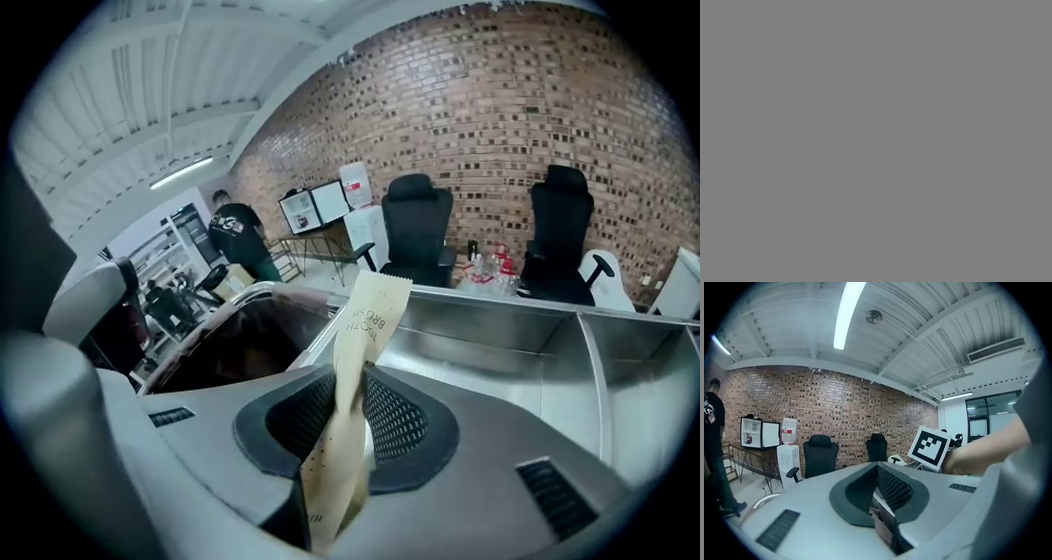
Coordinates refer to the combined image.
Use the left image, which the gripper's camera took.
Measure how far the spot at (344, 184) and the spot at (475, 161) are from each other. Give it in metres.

1.59 m

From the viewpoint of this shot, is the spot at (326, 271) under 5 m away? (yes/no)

yes

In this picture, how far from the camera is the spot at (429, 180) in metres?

1.13 m

